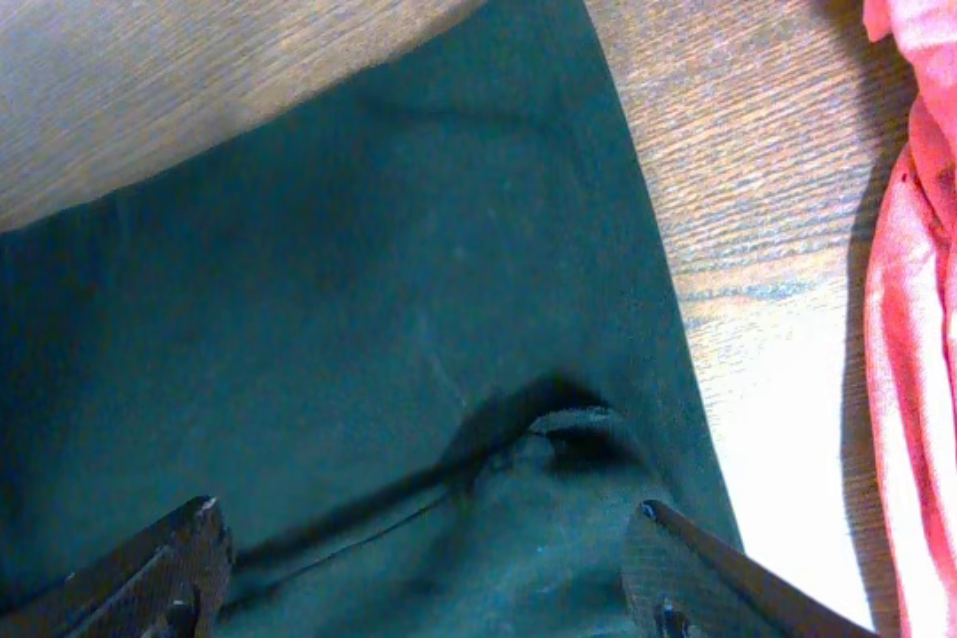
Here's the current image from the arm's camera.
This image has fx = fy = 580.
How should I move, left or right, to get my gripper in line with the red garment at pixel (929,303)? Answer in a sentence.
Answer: The red garment at pixel (929,303) is positioned to the gripper's right.
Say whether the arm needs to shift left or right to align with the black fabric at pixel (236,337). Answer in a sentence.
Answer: Measured against the claw, the black fabric at pixel (236,337) lies left.
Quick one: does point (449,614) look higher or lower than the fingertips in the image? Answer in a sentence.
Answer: Point (449,614) is lower in the image.
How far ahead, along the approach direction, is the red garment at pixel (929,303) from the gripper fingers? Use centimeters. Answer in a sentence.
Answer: In the gripper's forward direction, the gap from the tips to the red garment at pixel (929,303) measures 9.9 cm.
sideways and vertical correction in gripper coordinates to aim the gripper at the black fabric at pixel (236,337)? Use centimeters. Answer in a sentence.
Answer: To center the black fabric at pixel (236,337) on the tool axis, the gripper moves 9.0 cm to the left and 5.0 cm down.
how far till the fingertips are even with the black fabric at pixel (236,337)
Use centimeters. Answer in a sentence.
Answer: Only counting the approach direction, the black fabric at pixel (236,337) is forward of the fingertip plane by 17.0 cm.
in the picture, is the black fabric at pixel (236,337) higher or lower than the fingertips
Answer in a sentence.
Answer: The black fabric at pixel (236,337) is higher in the picture.
